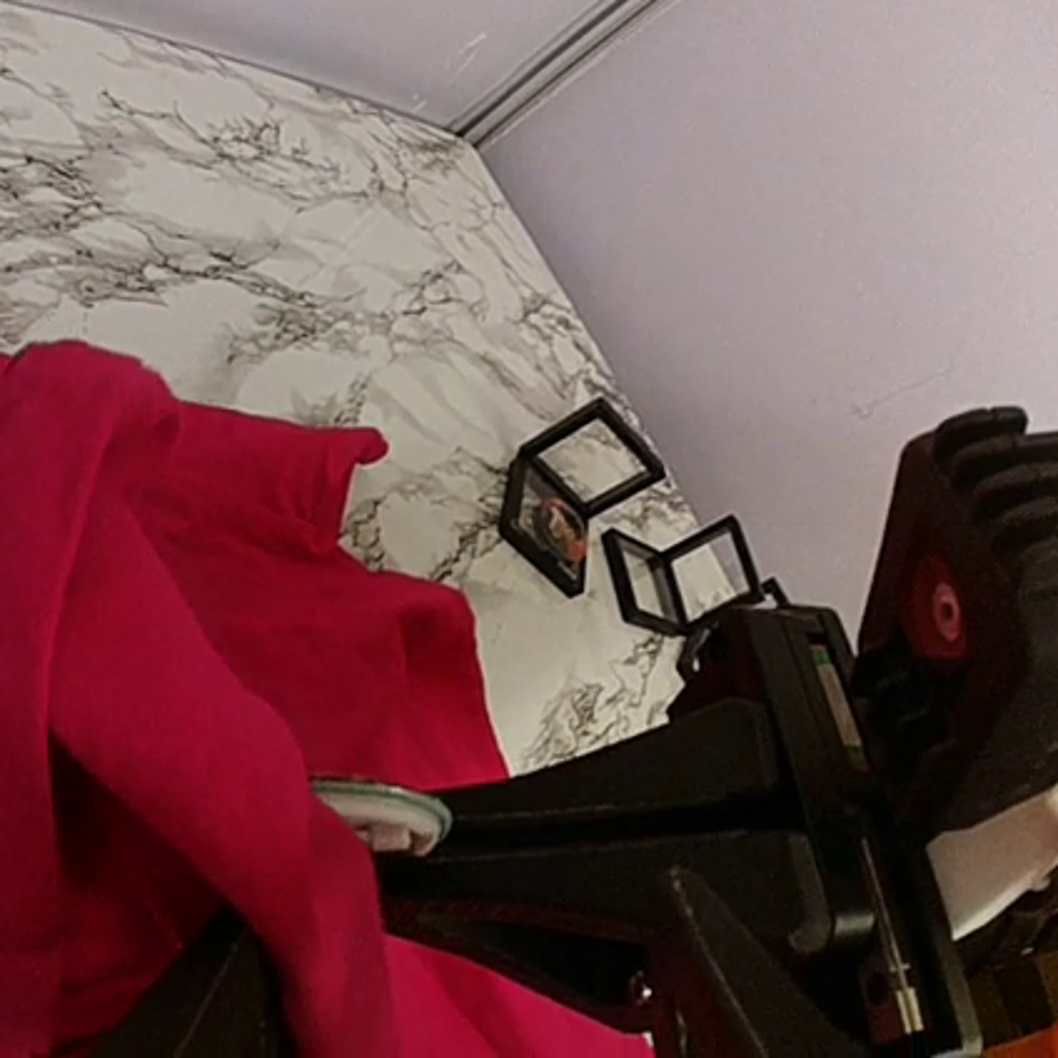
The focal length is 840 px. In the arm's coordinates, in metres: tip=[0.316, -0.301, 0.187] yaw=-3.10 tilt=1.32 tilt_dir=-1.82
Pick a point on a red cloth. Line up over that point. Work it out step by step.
Red cloth: at (38, 620)
Where the gripper would land: (2, 977)
Offset right in the image ≈ -0.056 m, ignoring height (the point only appears right of the landing spot because of the viewpoint)
Offset up in the image ≈ 0.020 m
Image right, in the arm's axes = (cos(yaw), sin(yaw)) = (cos(-3.10), sin(-3.10)) = (-0.999, -0.042)
Image up, in the arm's axes = (-sin(yaw), cos(yaw)) = (0.042, -0.999)
Move = offset right × image right + offset up × image up = -0.056 × (-0.999, -0.042) + 0.020 × (0.042, -0.999) = (0.057, -0.018) m
Goal = tip + move = (0.316, -0.301) + (0.057, -0.018) = (0.373, -0.319) m
Length of the move = √(0.057² + (-0.018)²) = 0.060 m
Lined up to begin with (within 0.02 m)? 0.060 ≥ 0.02, so no
